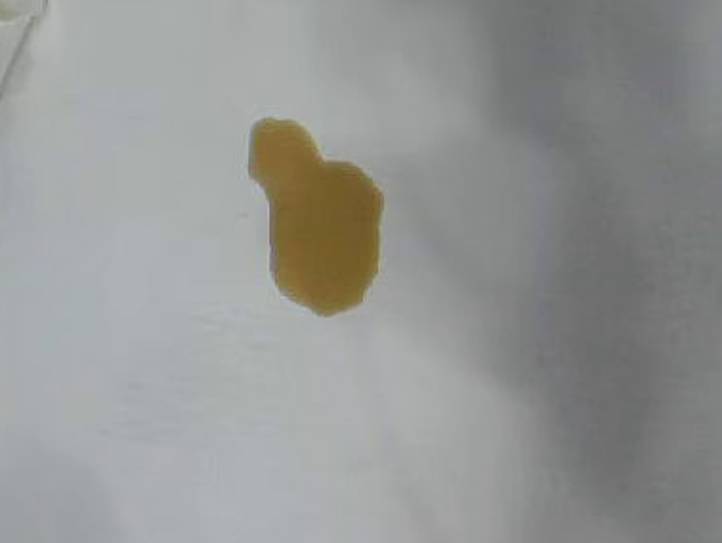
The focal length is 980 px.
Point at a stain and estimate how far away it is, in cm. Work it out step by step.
Location: (325, 203)
Opposite edges: (303, 127), (345, 310)
Span in the image = √((345 − 303)² + (310 − 127)²) = 188 px
Real span ≈ 6.8 cm
Distance = focal length × real span / span in the image = 980 × 6.8 / 188 = 35.4 cm
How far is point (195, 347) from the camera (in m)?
0.411
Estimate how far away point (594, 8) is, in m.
0.277
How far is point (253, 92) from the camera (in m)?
0.367
